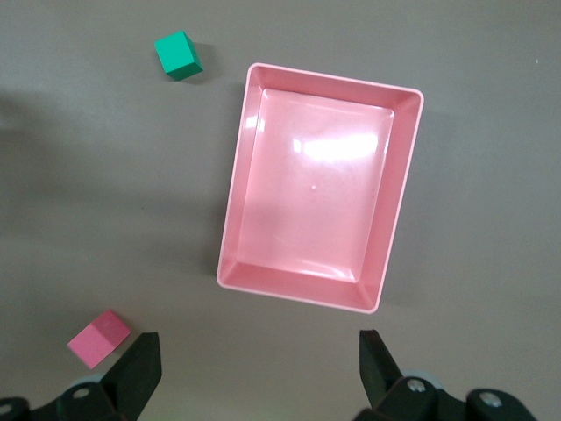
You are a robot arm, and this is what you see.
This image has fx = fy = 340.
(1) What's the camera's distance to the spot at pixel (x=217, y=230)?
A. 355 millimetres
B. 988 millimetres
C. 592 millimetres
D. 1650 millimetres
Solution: C.
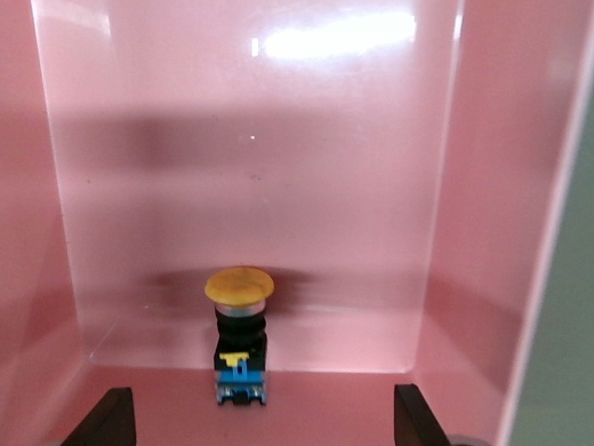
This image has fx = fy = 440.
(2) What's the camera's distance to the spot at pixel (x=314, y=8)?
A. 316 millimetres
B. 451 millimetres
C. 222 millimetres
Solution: C.
